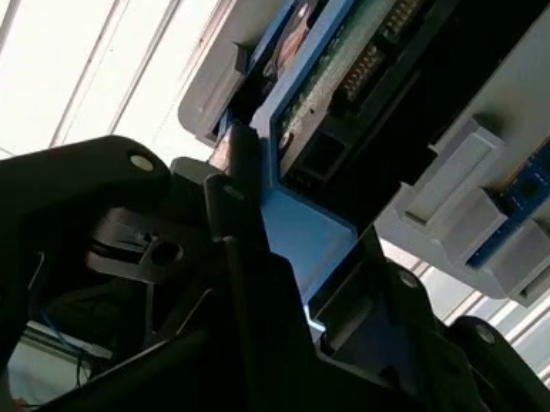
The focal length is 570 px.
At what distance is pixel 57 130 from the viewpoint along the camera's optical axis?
10.71 inches

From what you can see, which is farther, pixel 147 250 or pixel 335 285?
pixel 335 285

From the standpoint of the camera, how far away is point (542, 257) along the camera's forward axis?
0.28 meters

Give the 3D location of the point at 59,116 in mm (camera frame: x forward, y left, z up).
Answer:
(269, 105, 43)

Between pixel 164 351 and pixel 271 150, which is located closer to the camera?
pixel 164 351

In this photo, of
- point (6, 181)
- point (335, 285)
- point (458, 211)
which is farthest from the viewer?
point (458, 211)

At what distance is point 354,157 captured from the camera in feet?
0.37

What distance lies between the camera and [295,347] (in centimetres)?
7.9

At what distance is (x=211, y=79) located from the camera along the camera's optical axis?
252 mm

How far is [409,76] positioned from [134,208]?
0.06 meters

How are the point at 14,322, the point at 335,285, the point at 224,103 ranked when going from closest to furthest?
1. the point at 14,322
2. the point at 335,285
3. the point at 224,103

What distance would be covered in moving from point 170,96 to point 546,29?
0.17 m

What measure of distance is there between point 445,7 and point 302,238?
0.05m

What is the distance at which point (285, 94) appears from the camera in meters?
0.14

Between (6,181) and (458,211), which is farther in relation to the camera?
(458,211)

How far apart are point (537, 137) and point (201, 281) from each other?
0.23 metres

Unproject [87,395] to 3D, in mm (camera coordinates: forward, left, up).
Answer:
(64, 22, -22)

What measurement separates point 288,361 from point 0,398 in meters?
0.04

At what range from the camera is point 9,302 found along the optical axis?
0.217 ft

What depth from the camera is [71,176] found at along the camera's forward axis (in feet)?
0.31

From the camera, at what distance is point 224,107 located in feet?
0.82

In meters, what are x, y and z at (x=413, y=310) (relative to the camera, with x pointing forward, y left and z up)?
(0.110, -0.027, -0.020)
